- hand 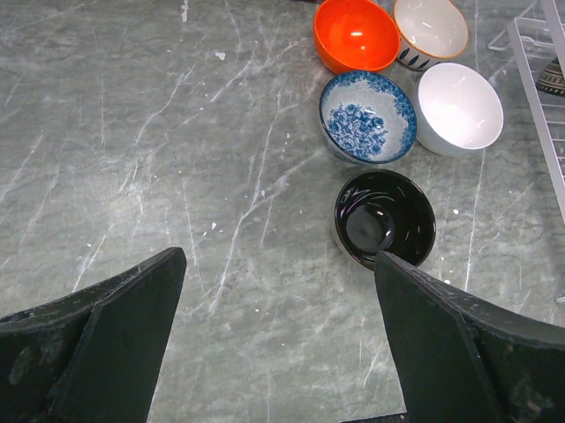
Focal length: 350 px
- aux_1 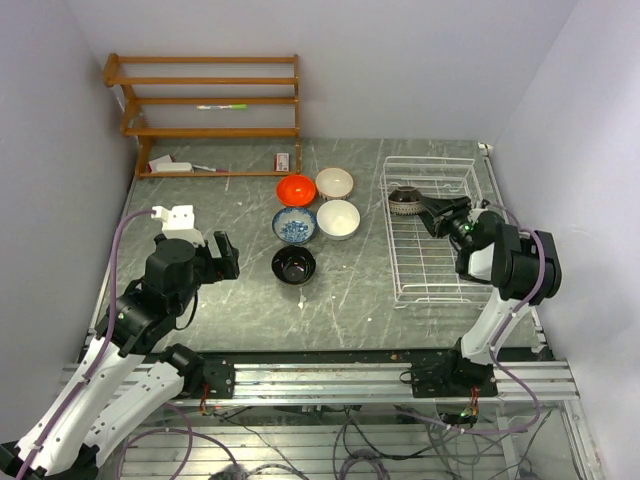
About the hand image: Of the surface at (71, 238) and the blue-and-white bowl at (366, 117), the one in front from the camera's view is the surface at (71, 238).
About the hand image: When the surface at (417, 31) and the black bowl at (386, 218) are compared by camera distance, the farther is the surface at (417, 31).
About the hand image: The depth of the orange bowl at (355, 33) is 459 millimetres.
